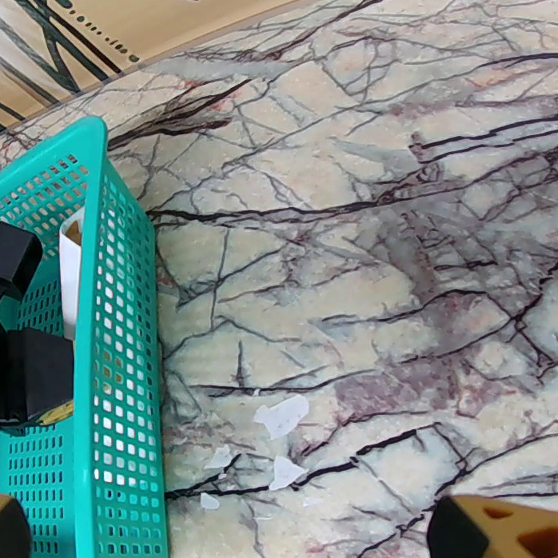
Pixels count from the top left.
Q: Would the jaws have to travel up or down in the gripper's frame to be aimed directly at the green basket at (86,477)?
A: down
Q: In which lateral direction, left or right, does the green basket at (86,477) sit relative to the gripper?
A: left
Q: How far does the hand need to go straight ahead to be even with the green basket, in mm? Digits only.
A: 100
